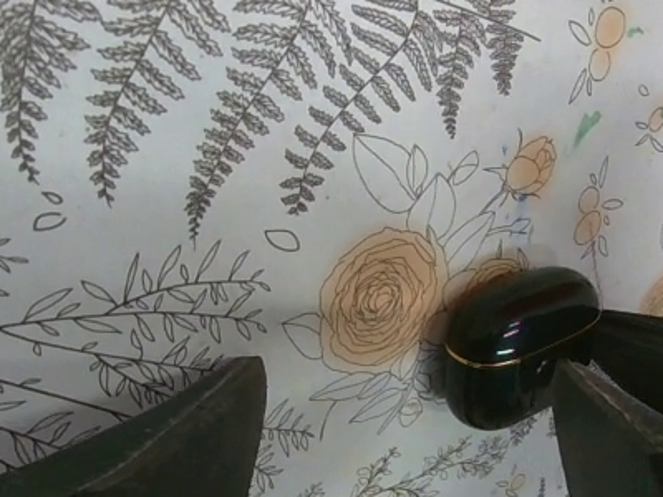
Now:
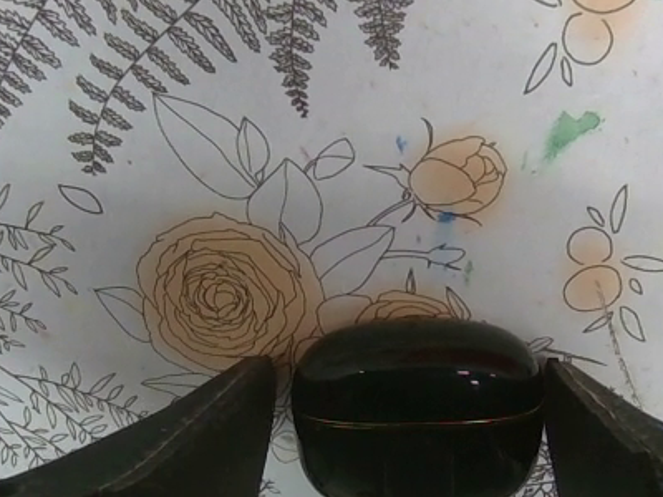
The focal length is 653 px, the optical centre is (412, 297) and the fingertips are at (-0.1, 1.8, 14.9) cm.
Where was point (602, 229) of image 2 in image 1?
[595, 187]
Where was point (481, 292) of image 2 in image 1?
[535, 246]
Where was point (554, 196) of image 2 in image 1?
[576, 170]
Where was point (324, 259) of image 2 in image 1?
[451, 247]
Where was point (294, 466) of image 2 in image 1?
[414, 424]
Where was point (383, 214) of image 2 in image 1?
[489, 203]
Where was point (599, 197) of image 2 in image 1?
[595, 166]
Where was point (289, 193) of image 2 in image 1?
[436, 199]
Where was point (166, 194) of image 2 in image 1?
[351, 220]
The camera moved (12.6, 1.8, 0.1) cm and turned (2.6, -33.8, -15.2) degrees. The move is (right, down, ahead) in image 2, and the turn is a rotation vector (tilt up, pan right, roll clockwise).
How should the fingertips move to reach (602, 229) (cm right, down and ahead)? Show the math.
In image 1: (595, 187)
Lens distortion: small
With the camera's turn undone = (595, 187) rotated by (-2.6, 33.8, 15.2) degrees = (1203, 317)
Disparity in x = 1203 - 602 = 601 px
Pixels from centre = 1203 - 412 = 791 px
Depth = (focal length * move right - pixels from centre * move ahead) / disparity = (653 * 12.6 - 791 * 0.1) / 601 = (8227.8 - 79.1) / 601 = 8148.7 / 601 = 13.6 cm
Right of the camera = (x - centre x) * depth / focal length = (602 - 412) * 13.6 / 653 = 4.0 cm
Down from the camera = (y - centre y) * depth / focal length = (229 - 297) * 13.6 / 653 = -1.4 cm
From the fingertips = (right, down, depth) - fingertips = (4.0, -1.4, 13.6) - (-0.1, 1.8, 14.9) = (4.1, -3.2, -1.3) cm
Would closing now pinch that exact spot? no
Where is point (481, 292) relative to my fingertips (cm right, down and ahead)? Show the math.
In image 1: (535, 246)
Lens distortion: small
With the camera's turn undone = (535, 246) rotated by (-2.6, 33.8, 15.2) degrees = (1056, 375)
Disparity in x = 1056 - 481 = 575 px
Pixels from centre = 1056 - 412 = 644 px
Depth = (focal length * move right - pixels from centre * move ahead) / disparity = (653 * 12.6 - 644 * 0.1) / 575 = (8227.8 - 64.4) / 575 = 8163.4 / 575 = 14.2 cm
Right of the camera = (x - centre x) * depth / focal length = (481 - 412) * 14.2 / 653 = 1.5 cm
Down from the camera = (y - centre y) * depth / focal length = (292 - 297) * 14.2 / 653 = -0.1 cm
From the fingertips = (right, down, depth) - fingertips = (1.5, -0.1, 14.2) - (-0.1, 1.8, 14.9) = (1.6, -1.9, -0.7) cm
Would closing now pinch that exact spot? maybe
